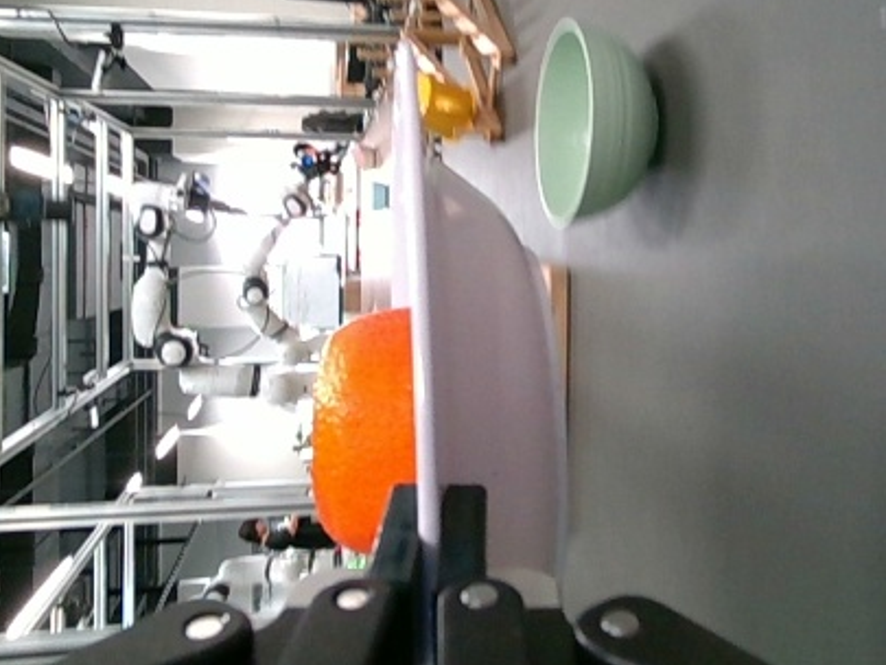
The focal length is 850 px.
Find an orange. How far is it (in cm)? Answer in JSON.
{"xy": [364, 432], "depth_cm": 19.6}
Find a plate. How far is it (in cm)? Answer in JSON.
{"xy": [495, 353], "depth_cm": 16.9}
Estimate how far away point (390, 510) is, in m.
0.149
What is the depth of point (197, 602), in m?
0.113
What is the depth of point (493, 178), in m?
1.035
